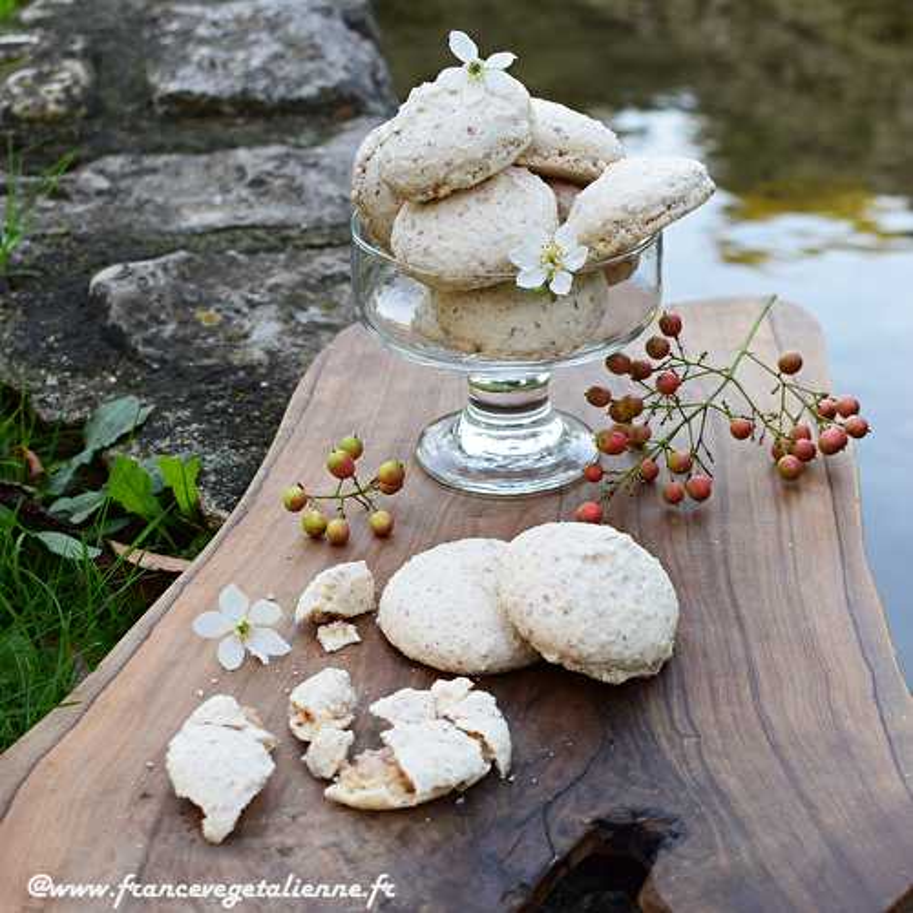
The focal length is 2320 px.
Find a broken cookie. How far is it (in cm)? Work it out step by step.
Location: (220, 762)
Edges: (212, 842), (227, 694)
Span in the image = √((227 − 212)² + (842 − 694)²) = 149 px
Actual span ≈ 3.9 cm
Depth = focal length × actual span ÷ span in the image = 2320 × 3.9 ÷ 149 = 60.7 cm
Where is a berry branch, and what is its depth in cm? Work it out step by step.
Location: (694, 409)
Edges: (596, 435), (855, 398)
Span in the image = √((855 − 596)² + (435 − 398)²) = 262 px
Actual span ≈ 8.5 cm
Depth = focal length × actual span ÷ span in the image = 2320 × 8.5 ÷ 262 = 75.3 cm
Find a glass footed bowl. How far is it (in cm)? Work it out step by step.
Location: (506, 358)
Edges: (389, 347), (652, 318)
Span in the image = √((652 − 389)² + (347 − 318)²) = 265 px
Actual span ≈ 8.3 cm
Depth = focal length × actual span ÷ span in the image = 2320 × 8.3 ÷ 265 = 72.7 cm
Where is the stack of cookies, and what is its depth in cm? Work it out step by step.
Location: (510, 209)
Edges: (364, 143), (634, 263)
Span in the image = √((634 − 364)² + (263 − 143)²) = 295 px
Actual span ≈ 8.7 cm
Depth = focal length × actual span ÷ span in the image = 2320 × 8.7 ÷ 295 = 68.4 cm
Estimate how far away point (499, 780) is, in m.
0.607
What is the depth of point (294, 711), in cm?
62.8
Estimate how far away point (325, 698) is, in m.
0.626
